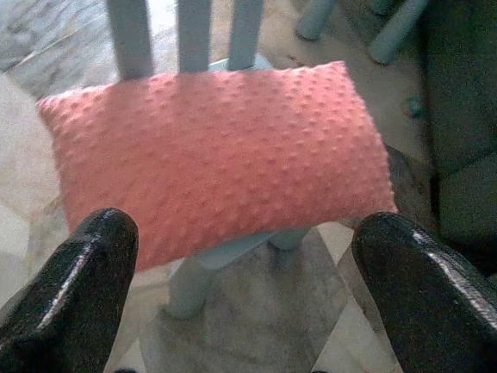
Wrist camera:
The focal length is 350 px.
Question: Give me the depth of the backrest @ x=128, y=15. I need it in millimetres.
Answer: The camera is 387 mm from the backrest @ x=128, y=15.

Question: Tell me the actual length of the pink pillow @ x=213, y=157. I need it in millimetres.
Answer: Roughly 395 mm.

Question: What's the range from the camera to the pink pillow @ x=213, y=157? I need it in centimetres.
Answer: Depth: 37.8 cm.

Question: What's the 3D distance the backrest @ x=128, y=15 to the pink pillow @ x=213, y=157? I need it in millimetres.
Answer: About 187 mm apart.

